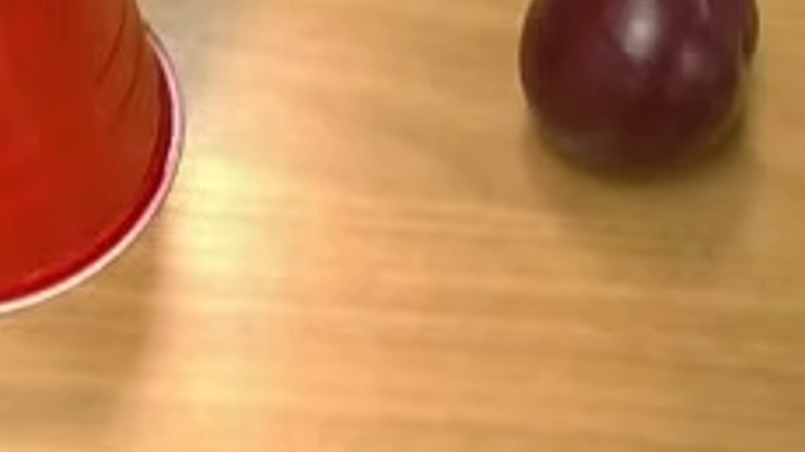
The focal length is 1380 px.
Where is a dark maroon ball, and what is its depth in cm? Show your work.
Location: (635, 50)
Edges: (519, 50), (754, 50)
Size in the image = 754 − 519 = 235 px
Real size ≈ 4.9 cm
Distance = focal length × real size ÷ size in the image = 1380 × 4.9 ÷ 235 = 28.8 cm
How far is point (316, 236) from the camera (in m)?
0.307
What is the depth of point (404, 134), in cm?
32.0
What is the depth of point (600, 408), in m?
0.290
